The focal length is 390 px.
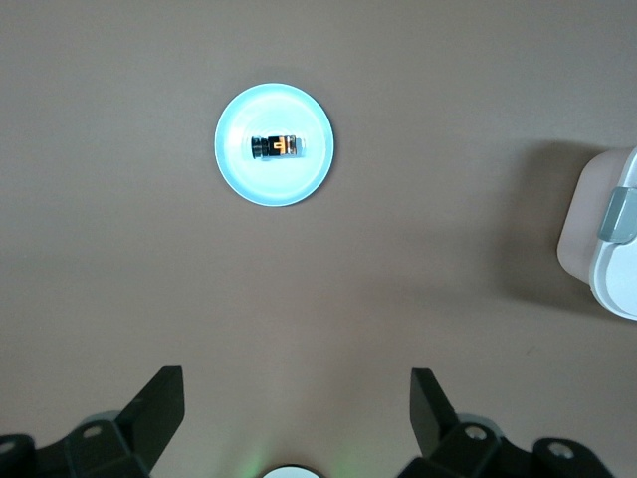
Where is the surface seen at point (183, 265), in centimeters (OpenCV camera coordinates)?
(-23.4, 3.7, 65.3)

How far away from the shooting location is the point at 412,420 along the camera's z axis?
0.479 feet

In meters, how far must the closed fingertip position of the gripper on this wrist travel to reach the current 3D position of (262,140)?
0.475

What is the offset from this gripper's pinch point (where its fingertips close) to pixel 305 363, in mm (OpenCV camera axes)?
(-19, 148, 507)

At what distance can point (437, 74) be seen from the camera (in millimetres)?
576

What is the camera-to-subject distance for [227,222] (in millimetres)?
636

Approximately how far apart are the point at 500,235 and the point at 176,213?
0.526 m

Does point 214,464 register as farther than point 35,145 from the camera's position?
Yes

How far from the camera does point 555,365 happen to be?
0.643 metres

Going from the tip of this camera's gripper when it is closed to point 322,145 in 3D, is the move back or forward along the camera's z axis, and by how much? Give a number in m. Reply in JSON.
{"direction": "forward", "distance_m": 0.431}

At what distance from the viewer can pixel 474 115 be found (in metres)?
0.583

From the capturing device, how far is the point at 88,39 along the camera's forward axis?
59.8 centimetres

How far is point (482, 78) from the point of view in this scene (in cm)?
57.3

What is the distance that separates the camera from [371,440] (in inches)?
27.14

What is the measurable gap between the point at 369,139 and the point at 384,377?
401mm

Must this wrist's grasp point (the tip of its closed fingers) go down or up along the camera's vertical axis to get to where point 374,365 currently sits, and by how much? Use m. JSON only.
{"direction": "down", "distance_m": 0.149}

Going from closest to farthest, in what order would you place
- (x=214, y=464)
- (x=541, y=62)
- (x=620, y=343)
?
(x=541, y=62), (x=620, y=343), (x=214, y=464)

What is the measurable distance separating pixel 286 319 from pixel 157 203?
0.945ft

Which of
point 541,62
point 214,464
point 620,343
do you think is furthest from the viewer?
point 214,464

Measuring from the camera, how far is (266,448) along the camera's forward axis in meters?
0.706

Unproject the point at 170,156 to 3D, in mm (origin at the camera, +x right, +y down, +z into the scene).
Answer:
(-244, -140, 622)

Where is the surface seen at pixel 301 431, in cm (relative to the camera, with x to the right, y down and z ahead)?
(-3.7, 34.1, 69.5)

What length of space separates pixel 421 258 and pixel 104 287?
0.546 m

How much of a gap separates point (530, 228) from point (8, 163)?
86.3cm

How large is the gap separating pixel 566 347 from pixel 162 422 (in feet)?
2.277

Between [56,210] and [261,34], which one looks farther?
[56,210]

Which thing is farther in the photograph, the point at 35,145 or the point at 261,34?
the point at 35,145
